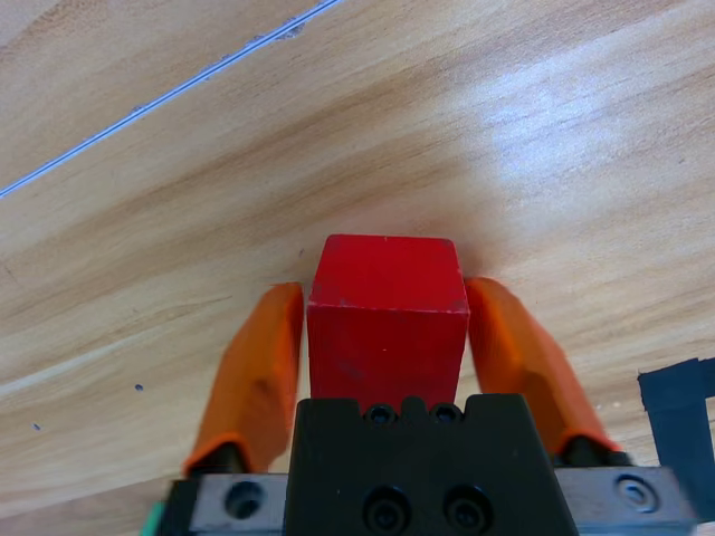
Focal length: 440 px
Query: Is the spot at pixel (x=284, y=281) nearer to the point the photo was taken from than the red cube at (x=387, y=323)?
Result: No
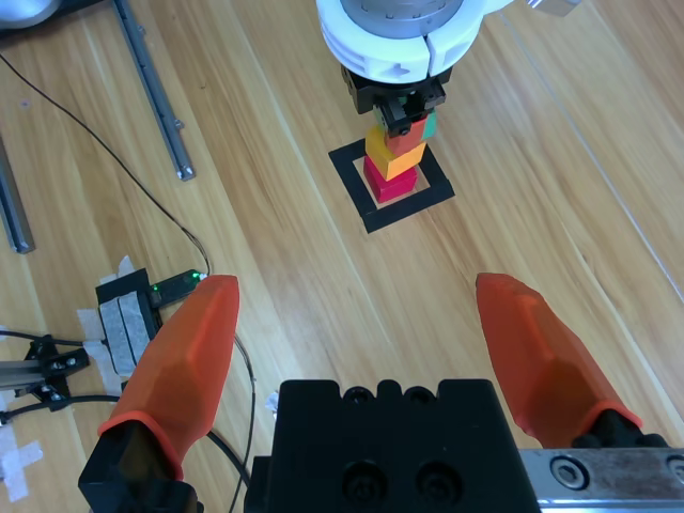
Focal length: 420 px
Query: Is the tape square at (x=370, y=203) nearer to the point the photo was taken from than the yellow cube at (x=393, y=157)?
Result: No
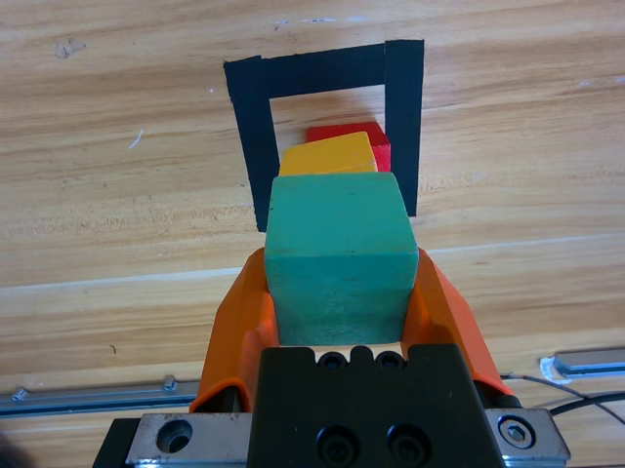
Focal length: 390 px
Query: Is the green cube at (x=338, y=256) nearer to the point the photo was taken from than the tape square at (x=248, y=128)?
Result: Yes
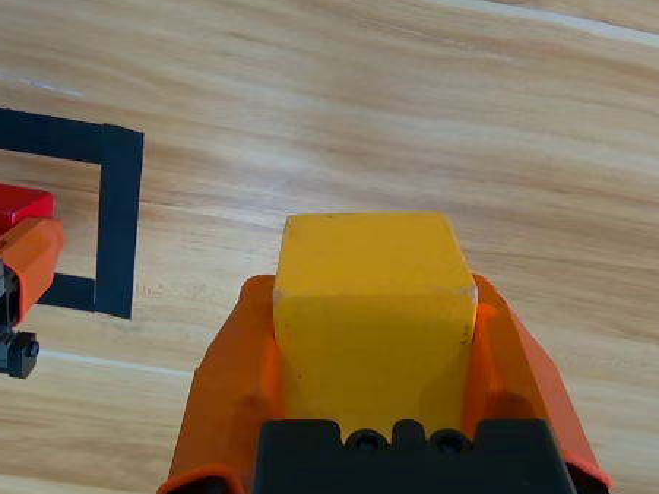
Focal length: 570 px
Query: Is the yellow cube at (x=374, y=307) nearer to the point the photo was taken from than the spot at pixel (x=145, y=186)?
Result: Yes
